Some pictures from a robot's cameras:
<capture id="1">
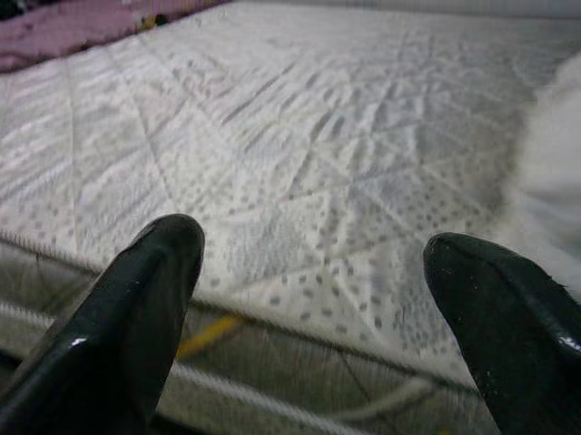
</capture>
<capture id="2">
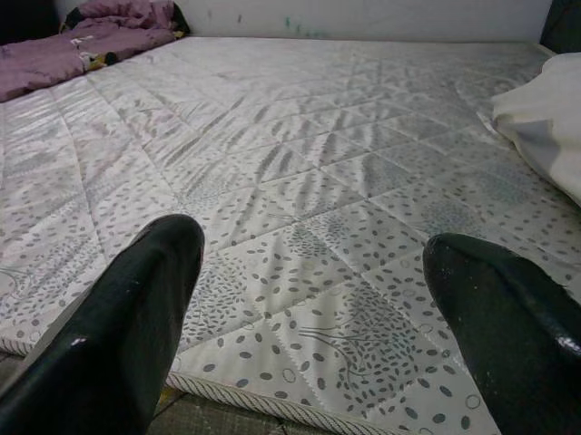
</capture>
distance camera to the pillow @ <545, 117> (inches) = 18.1
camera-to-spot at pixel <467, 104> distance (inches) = 28.8
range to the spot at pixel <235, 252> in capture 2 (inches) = 14.4
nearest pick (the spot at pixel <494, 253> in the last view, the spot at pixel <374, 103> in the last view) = spot at pixel <494, 253> in the last view
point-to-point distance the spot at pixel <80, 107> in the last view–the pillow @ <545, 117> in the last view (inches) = 32.2
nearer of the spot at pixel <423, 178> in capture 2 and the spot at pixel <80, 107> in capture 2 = spot at pixel <423, 178> in capture 2
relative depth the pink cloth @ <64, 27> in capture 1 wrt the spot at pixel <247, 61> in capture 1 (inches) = 7.1
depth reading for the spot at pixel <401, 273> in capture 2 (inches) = 13.4
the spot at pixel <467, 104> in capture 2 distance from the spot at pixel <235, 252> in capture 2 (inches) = 23.8
